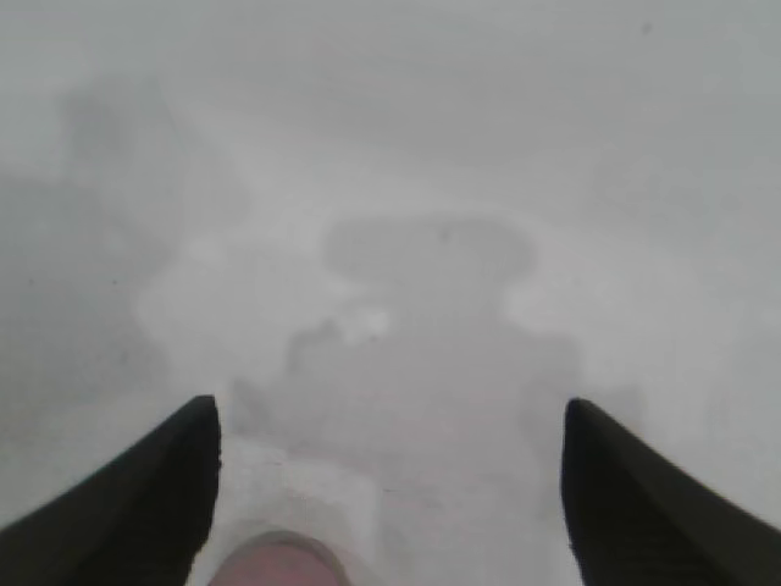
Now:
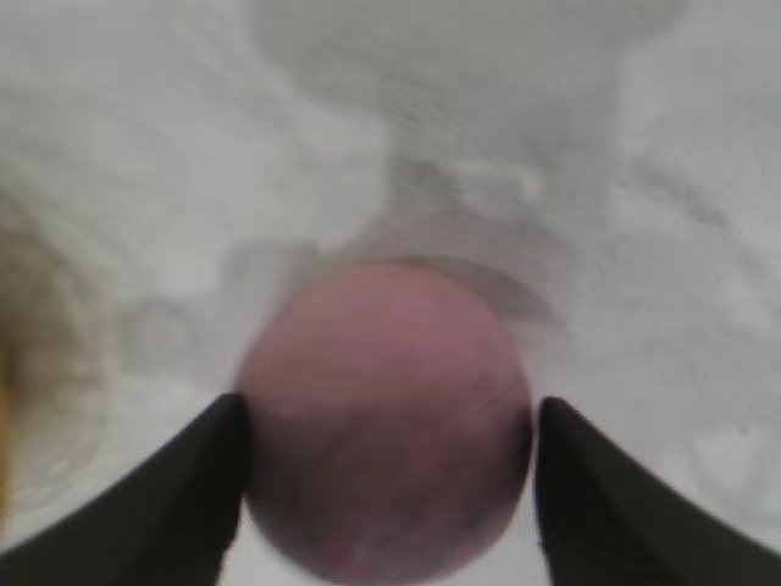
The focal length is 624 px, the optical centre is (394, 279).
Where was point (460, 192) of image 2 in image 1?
[312, 497]
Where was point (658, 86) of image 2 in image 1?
[399, 437]
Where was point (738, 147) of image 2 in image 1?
[442, 463]
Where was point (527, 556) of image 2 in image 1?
out of view
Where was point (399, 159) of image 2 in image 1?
[280, 482]
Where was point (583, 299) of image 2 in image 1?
[382, 551]
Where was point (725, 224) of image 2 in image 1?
[444, 502]
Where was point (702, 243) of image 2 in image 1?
[435, 513]
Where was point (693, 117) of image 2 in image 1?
[418, 450]
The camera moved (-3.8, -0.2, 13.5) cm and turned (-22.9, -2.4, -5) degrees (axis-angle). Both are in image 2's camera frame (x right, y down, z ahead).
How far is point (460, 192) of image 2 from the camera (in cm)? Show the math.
Match in image 1: (312, 497)
Lens distortion: small
Corrected for the turn = (312, 497) rotated by (22.9, 2.4, 5) degrees = (335, 233)
Shift in x = 335 - 460 = -125 px
Pixels from centre = 335 - 394 = -59 px
Depth = (focal length * move right - pixels from centre * move ahead) / shift = (624 * (-3.8) - (-59) * 13.5) / (-125) = (-2371.2 - (-796.5)) / (-125) = -1574.7 / (-125) = 12.6 cm
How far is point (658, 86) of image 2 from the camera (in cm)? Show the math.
Match in image 1: (399, 437)
Lens distortion: small
Corrected for the turn = (399, 437) rotated by (22.9, 2.4, 5) degrees = (422, 185)
Shift in x = 422 - 658 = -236 px
Pixels from centre = 422 - 394 = 28 px
Depth = (focal length * move right - pixels from centre * move ahead) / shift = (624 * (-3.8) - 28 * 13.5) / (-236) = (-2371.2 - 378) / (-236) = -2749.2 / (-236) = 11.6 cm
